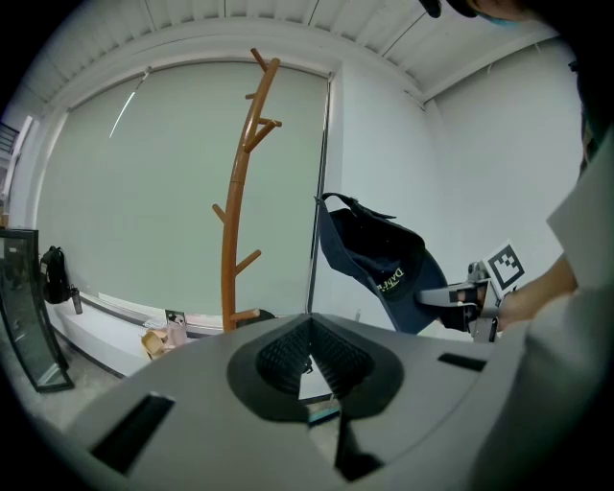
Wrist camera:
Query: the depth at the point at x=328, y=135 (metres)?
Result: 0.789 m.
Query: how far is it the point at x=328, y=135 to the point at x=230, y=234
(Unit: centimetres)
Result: 89.9 cm.
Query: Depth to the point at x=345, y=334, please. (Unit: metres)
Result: 0.075 m.
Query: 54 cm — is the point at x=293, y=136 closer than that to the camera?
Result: No.
